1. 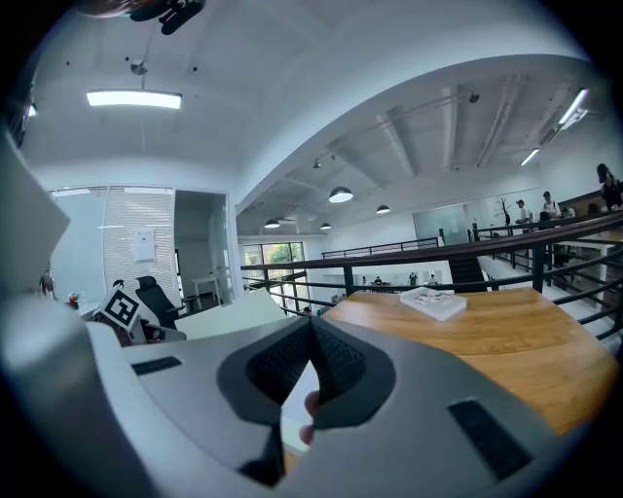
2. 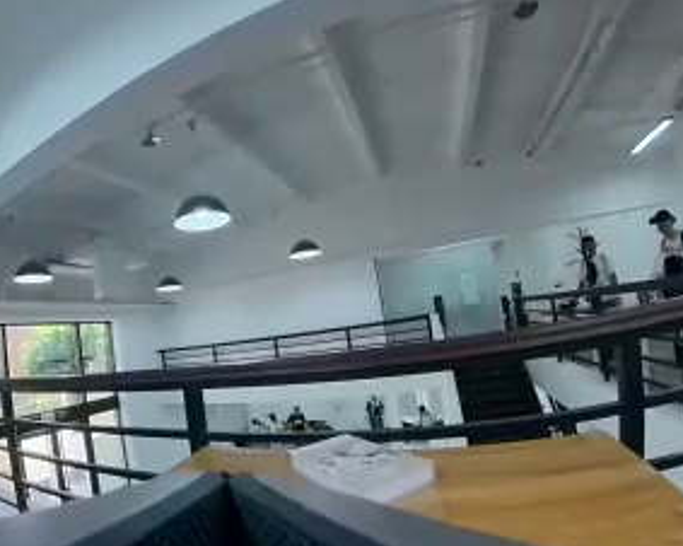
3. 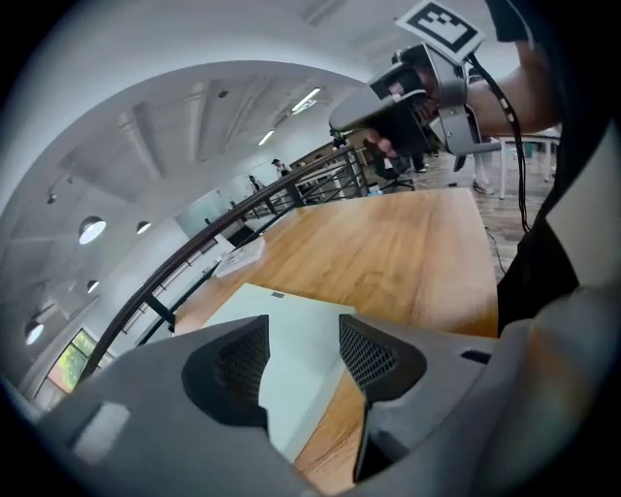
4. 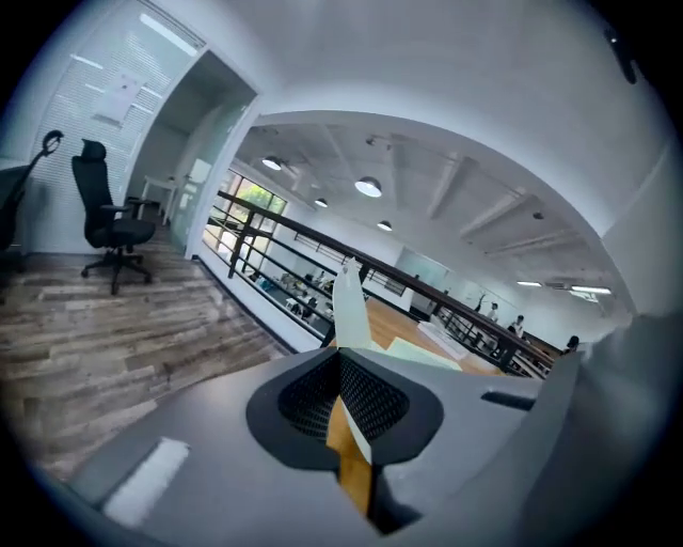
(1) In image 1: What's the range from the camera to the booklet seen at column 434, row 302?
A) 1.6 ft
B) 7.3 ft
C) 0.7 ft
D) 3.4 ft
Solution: A
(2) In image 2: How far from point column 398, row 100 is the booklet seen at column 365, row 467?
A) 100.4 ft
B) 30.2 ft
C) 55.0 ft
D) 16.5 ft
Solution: D
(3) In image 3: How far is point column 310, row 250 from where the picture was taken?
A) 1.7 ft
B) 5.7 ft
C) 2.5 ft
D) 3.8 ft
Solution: A
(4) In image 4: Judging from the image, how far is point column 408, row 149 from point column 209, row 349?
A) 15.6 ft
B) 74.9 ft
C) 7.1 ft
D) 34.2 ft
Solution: A
